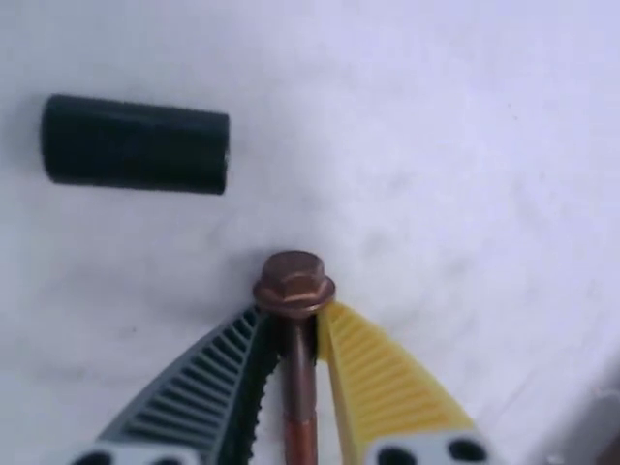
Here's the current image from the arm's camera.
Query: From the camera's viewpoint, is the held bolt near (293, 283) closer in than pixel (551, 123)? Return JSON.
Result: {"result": true}
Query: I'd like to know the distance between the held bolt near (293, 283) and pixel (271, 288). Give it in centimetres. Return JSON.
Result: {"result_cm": 0.6}
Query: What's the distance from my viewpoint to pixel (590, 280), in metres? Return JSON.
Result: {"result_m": 0.168}
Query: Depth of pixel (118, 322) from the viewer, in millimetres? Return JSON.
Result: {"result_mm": 130}
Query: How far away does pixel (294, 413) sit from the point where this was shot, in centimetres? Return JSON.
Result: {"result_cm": 13.0}
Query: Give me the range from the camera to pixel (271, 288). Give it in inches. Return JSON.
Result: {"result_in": 4.7}
